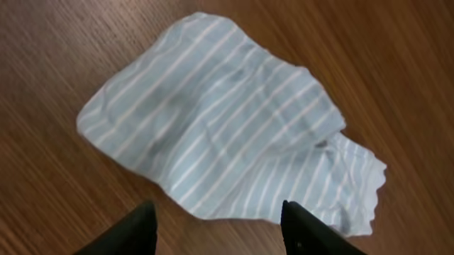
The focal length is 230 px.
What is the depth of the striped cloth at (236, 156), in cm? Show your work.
Physical span: about 11.2 cm
Edges: (195, 215), (300, 67)
Apparent span = sqrt((300 - 195)^2 + (215 - 67)^2) = 181 px
Distance = focal length * physical span / apparent span = 230 * 11.2 / 181 = 14.2 cm
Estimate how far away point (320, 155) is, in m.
0.159
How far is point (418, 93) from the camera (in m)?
0.223
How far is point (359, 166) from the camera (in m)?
0.181
